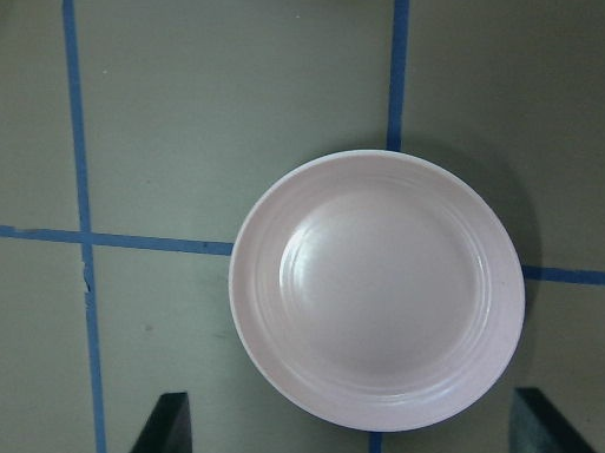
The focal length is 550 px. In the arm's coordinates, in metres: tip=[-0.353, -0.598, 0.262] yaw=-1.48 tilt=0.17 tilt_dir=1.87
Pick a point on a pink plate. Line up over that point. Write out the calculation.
Pink plate: pixel (377, 282)
Going straight down, the gripper lands at: (378, 237)
Error right in the picture: about -0.001 m
Error up in the picture: about -0.035 m
Picture right, in the arm's axes = (cos(yaw), sin(yaw)) = (cos(-1.48), sin(-1.48)) = (0.091, -0.996)
Picture up, in the arm's axes = (-sin(yaw), cos(yaw)) = (0.996, 0.091)
Move = error right * picture right + error up * picture up = -0.001 * (0.091, -0.996) + (-0.035) * (0.996, 0.091) = (-0.035, -0.002) m
Target = tip + move = (-0.353, -0.598) + (-0.035, -0.002) = (-0.388, -0.600) m
Distance to move = sqrt((-0.035)^2 + (-0.002)^2) = 0.035 m
Lined up to begin with (within 0.02 m)? 0.035 >= 0.02, so no
